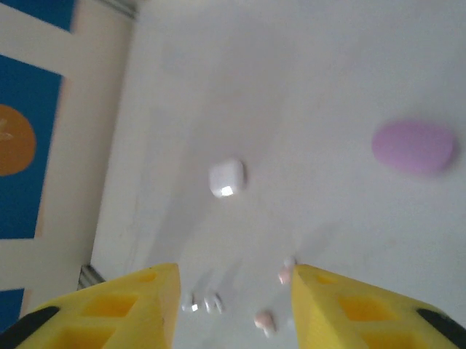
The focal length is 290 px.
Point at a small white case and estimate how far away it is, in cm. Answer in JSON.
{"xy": [226, 177], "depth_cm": 38.4}
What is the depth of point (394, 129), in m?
0.258
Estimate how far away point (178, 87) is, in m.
0.545
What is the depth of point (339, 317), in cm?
6.1
